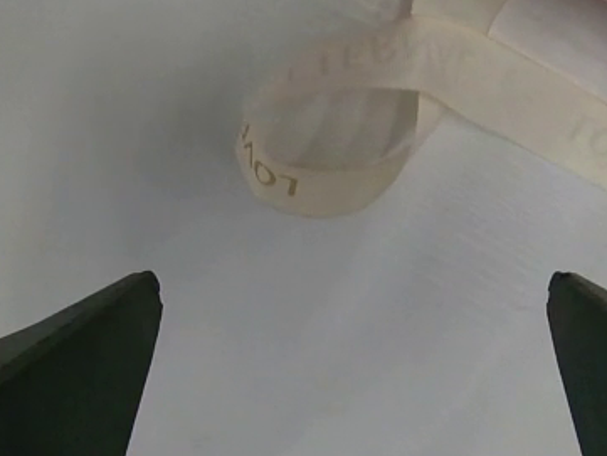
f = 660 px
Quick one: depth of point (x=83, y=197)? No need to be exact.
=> 0.23 m
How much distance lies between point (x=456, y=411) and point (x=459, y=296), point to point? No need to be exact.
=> 0.05 m
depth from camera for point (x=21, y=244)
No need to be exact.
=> 0.24 m
